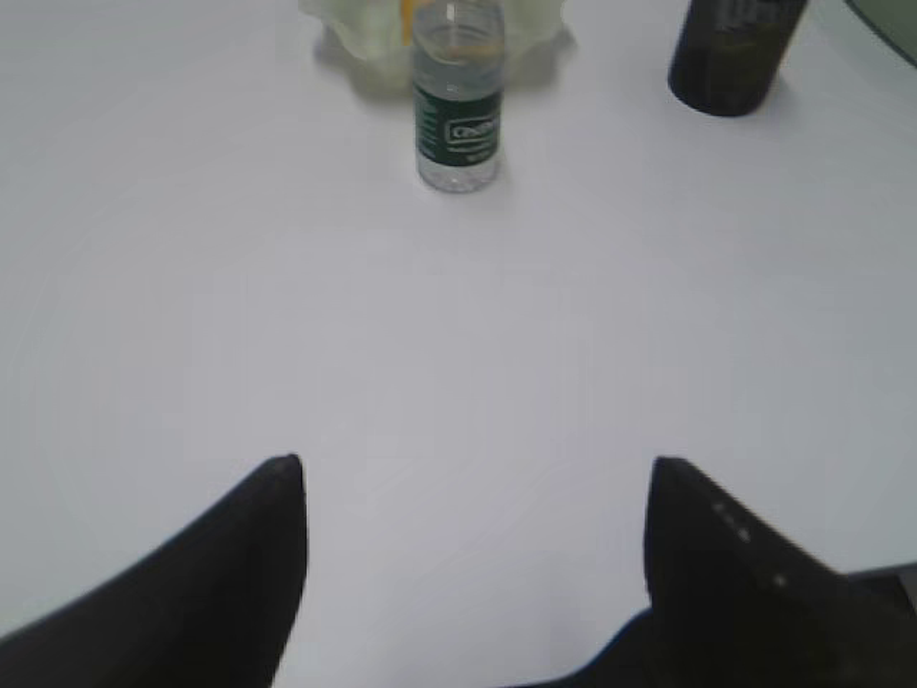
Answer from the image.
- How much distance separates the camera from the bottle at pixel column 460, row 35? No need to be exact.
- Approximately 40 centimetres.
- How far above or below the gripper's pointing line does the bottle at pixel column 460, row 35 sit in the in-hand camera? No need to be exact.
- Up 8 centimetres.
